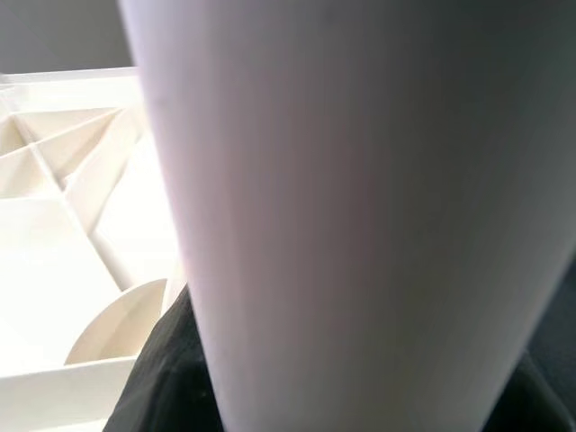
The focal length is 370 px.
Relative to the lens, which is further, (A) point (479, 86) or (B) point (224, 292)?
(B) point (224, 292)

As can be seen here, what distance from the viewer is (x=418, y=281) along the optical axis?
5.6 centimetres

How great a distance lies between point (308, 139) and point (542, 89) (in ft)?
0.099

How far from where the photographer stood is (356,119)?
0.158ft

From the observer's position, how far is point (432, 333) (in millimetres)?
60

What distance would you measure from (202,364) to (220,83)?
48 mm

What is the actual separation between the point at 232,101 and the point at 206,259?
3.0cm

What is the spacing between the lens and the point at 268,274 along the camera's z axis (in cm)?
6.1

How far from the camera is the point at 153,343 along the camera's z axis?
0.227 ft

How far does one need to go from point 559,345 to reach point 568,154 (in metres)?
0.033

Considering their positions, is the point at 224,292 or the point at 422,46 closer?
the point at 422,46

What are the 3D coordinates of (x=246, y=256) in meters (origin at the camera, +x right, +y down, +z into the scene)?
(-0.007, 0.007, 0.062)

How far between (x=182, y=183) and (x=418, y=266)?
4.2cm

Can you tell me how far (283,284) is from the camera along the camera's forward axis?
6.1 cm

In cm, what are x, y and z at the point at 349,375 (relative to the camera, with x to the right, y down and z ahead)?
(1.1, 3.0, 6.6)

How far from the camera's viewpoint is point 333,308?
60mm

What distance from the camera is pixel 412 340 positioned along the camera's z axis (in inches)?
2.40

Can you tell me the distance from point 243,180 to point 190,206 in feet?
0.046

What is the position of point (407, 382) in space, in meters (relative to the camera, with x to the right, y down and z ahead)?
(0.021, 0.031, 0.065)

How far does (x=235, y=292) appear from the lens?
66 mm
